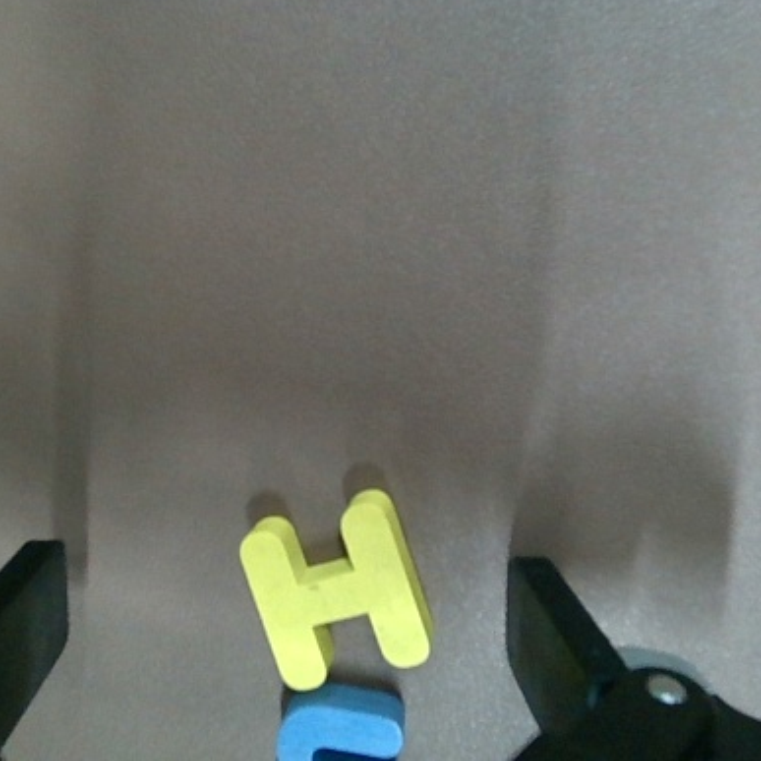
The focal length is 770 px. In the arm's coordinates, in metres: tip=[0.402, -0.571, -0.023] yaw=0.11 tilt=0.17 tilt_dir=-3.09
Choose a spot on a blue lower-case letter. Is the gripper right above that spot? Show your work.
Blue lower-case letter: at (349, 720)
Where the gripper would land: (292, 585)
Offset right in the image ≈ 0.015 m
Offset up in the image ≈ -0.017 m
Image right, in the arm's axes = (cos(yaw), sin(yaw)) = (cos(0.11), sin(0.11)) = (0.994, 0.110)
Image up, in the arm's axes = (-sin(yaw), cos(yaw)) = (-0.110, 0.994)
Move = offset right × image right + offset up × image up = 0.015 × (0.994, 0.110) + (-0.017) × (-0.110, 0.994) = (0.017, -0.015) m
Target = tip + move = (0.402, -0.571) + (0.017, -0.015) = (0.419, -0.586) m
Distance to move = √(0.017² + (-0.015)²) = 0.023 m
Lined up (within 0.02 m)? 0.023 ≥ 0.02, so no
